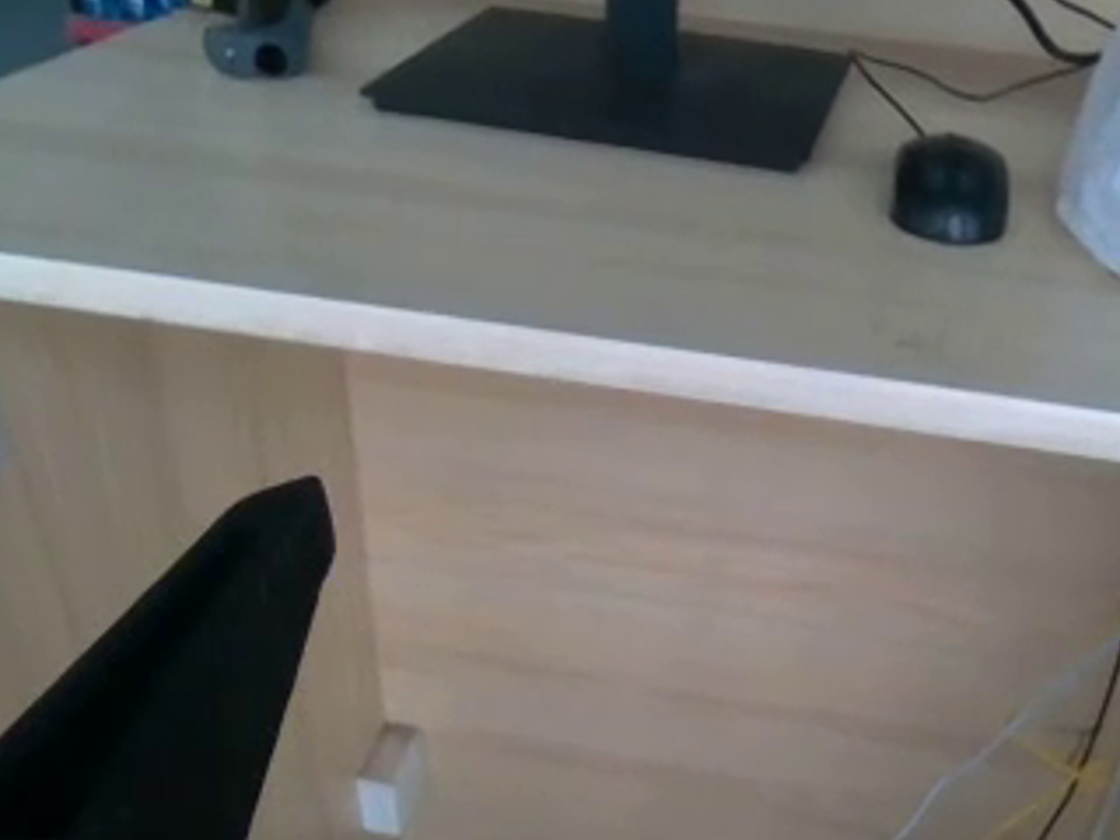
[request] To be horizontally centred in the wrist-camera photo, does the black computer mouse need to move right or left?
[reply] Left
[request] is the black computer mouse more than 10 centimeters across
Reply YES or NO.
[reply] NO
